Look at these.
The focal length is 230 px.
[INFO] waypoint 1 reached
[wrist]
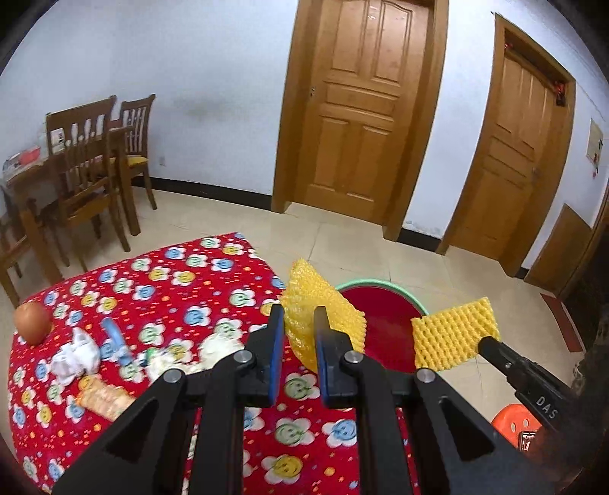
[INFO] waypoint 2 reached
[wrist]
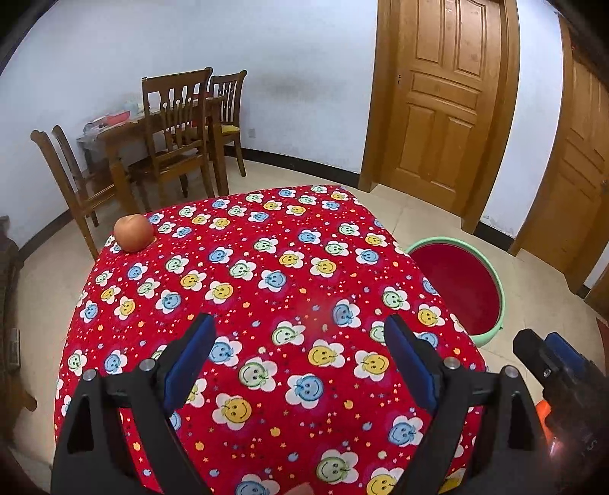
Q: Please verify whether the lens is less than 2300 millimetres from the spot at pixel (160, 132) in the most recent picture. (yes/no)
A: yes
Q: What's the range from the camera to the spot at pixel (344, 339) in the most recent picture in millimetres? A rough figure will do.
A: 245
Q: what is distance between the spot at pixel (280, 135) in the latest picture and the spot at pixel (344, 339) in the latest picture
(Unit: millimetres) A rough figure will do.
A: 2014
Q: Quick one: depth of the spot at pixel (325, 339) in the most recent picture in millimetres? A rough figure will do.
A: 243
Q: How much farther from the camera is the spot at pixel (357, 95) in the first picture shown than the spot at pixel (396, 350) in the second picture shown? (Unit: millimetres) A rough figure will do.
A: 1264
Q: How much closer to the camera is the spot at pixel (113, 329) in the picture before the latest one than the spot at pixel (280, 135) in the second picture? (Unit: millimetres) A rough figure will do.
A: 1668
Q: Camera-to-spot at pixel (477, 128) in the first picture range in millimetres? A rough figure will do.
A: 1050
